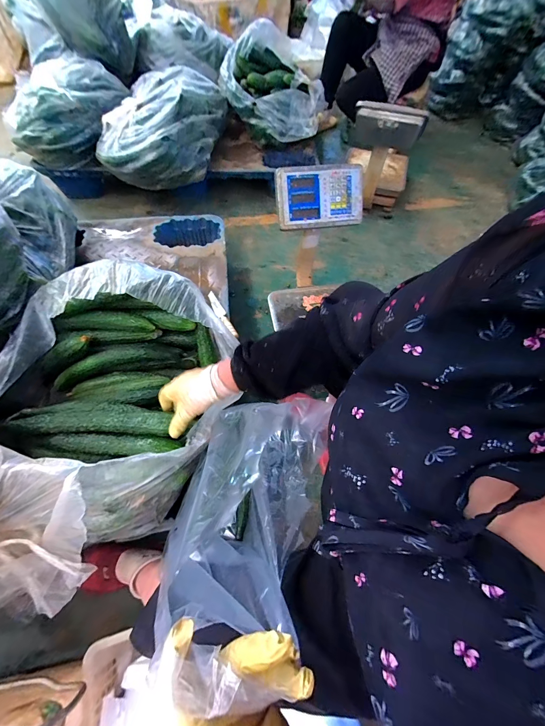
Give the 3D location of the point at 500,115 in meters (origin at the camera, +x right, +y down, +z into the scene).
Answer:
(1.391, -1.509, 1.741)

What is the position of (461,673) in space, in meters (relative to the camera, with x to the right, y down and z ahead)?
(0.104, 0.171, 0.157)

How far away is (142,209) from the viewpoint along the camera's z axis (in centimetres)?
137.0

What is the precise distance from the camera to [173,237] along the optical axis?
3.469 feet

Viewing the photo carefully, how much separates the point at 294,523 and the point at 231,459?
0.128 meters

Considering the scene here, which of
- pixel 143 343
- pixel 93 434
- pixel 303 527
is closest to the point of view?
pixel 303 527

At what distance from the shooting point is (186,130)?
3.496ft

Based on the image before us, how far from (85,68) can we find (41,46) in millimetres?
378

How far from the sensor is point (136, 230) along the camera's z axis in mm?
1018

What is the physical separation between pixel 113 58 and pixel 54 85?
1.144 ft

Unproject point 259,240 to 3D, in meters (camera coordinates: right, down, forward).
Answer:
(-0.057, -0.526, 1.225)

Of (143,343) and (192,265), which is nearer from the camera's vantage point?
(143,343)

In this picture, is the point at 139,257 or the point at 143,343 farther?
the point at 139,257

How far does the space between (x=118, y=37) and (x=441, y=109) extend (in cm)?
208.5

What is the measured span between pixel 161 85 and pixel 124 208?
0.503 m

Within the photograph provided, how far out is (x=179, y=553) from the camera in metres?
0.306

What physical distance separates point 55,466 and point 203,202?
1.305 meters

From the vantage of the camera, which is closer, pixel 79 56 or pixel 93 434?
pixel 93 434

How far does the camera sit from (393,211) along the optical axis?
139.5 centimetres

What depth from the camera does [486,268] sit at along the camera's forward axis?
200 mm

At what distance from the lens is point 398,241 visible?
4.281ft

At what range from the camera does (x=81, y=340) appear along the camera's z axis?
589 millimetres

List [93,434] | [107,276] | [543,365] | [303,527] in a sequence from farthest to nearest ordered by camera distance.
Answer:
[107,276] → [93,434] → [303,527] → [543,365]
